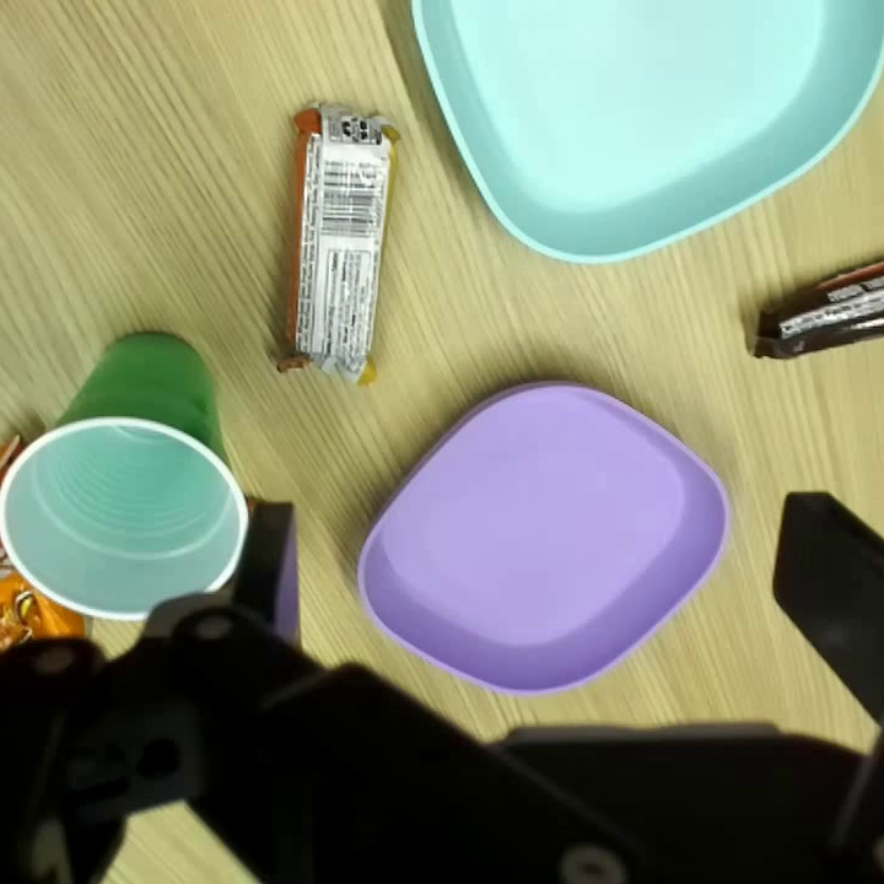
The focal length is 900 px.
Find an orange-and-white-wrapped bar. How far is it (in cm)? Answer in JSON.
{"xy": [343, 240], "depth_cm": 39.3}
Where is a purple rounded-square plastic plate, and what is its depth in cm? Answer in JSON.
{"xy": [545, 529], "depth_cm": 51.4}
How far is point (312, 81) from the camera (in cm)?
38.5
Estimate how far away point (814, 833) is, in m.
0.080
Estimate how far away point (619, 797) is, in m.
0.084
